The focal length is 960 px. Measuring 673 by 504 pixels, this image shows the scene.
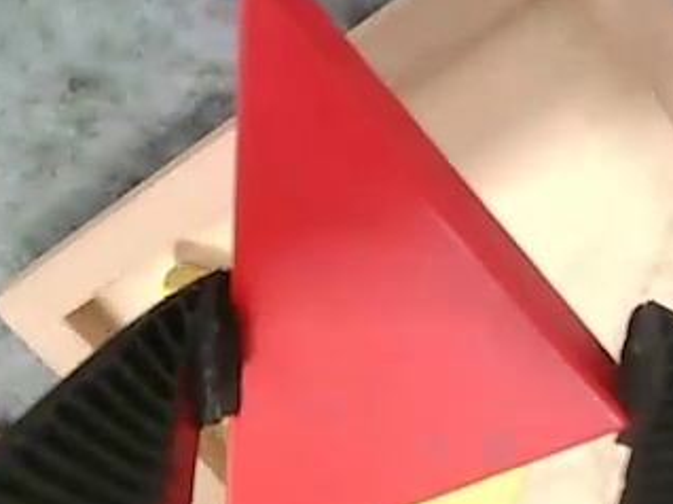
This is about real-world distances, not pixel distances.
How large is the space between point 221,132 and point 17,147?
55 millimetres

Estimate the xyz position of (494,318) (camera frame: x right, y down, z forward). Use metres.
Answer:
(0.018, 0.008, 0.111)

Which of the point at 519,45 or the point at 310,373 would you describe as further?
the point at 519,45

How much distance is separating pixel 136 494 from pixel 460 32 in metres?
0.091

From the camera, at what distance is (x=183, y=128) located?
19.2 centimetres

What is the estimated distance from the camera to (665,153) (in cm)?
15.9

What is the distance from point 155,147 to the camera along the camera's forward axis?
0.196 metres

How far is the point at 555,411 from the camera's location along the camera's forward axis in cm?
11.6

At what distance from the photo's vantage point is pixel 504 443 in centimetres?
12.1

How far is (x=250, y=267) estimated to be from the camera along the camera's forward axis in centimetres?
11.9

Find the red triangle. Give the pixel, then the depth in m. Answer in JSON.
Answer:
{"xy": [348, 293], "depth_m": 0.116}

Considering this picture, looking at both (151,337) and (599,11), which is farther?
(599,11)

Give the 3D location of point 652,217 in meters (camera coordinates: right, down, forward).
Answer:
(0.054, -0.006, 0.166)

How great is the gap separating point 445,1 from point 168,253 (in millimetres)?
77

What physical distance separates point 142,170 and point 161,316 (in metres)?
0.087

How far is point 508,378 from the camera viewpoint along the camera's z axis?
0.115 metres

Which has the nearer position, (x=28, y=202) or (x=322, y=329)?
(x=322, y=329)

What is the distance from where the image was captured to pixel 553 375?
113 mm
